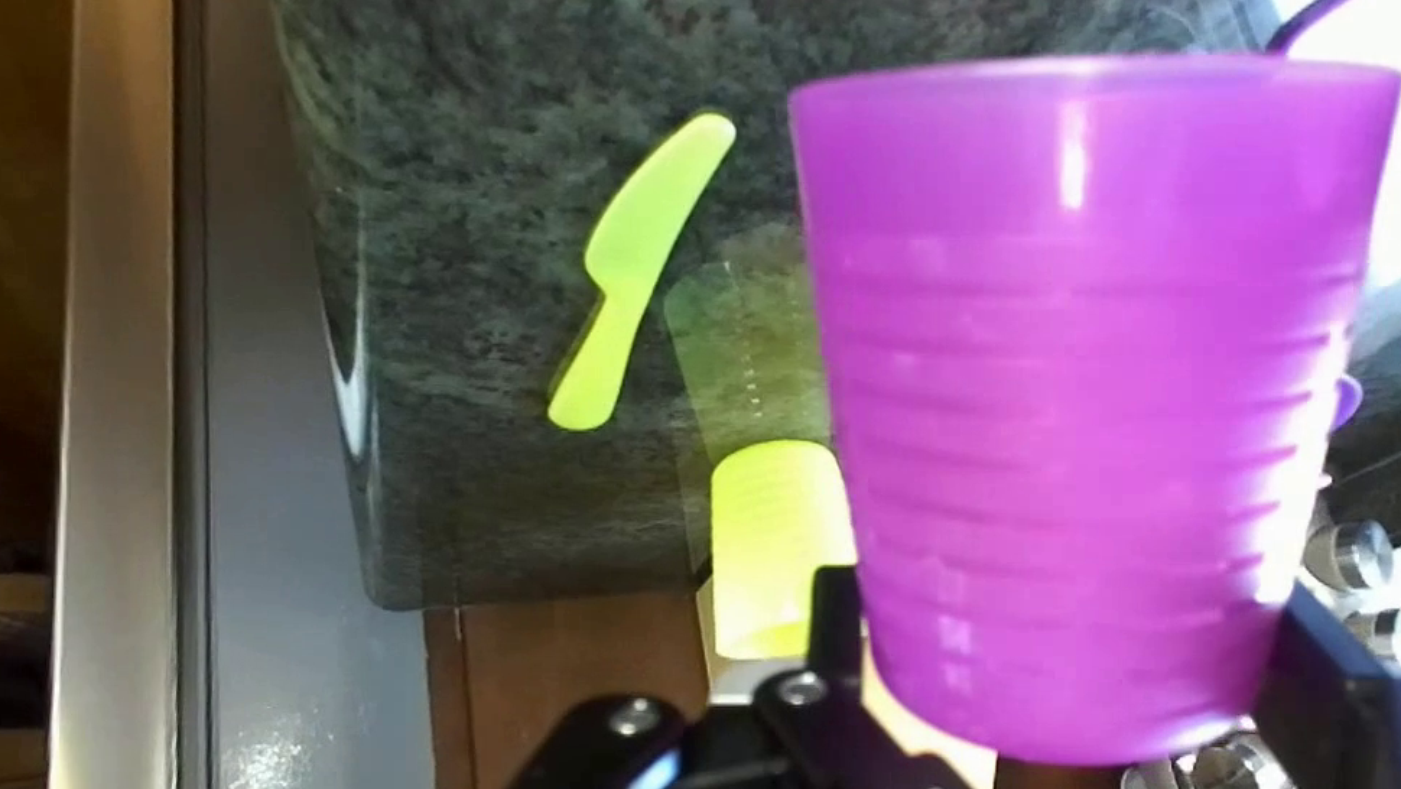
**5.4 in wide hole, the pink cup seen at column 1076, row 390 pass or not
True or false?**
True.

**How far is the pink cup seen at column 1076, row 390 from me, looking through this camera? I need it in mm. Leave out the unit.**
113

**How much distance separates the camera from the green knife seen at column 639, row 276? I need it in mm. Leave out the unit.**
319

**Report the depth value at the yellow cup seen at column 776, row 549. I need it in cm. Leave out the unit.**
44.7

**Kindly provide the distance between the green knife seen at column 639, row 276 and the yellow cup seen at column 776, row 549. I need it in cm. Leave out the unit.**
15.9

